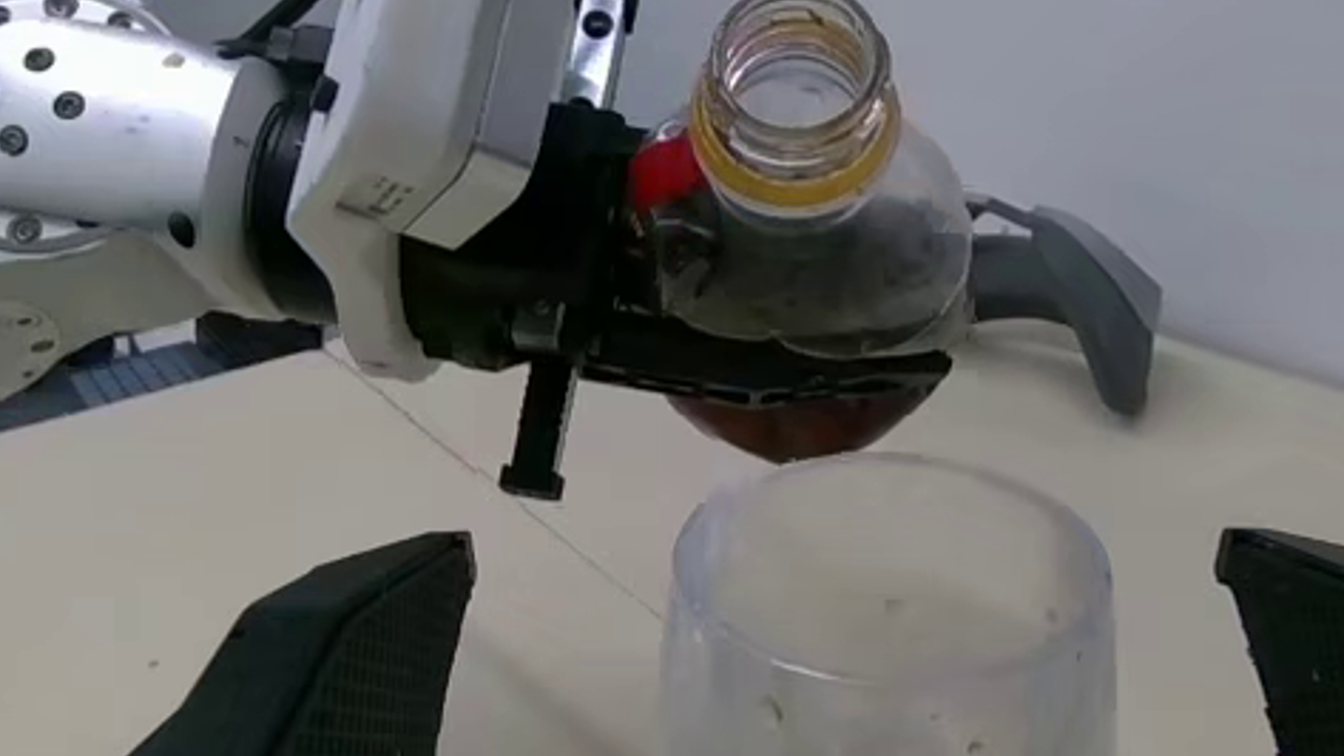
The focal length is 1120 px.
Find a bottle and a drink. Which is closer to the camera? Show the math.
Bottle: at (794, 237), depth: about 17.2 cm
Drink: at (794, 413), depth: about 22.3 cm
Compare the depths: 17.2 < 22.3
Closer to the camera: bottle
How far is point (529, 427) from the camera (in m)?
0.219
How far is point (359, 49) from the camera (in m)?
0.152
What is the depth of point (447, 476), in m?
0.540
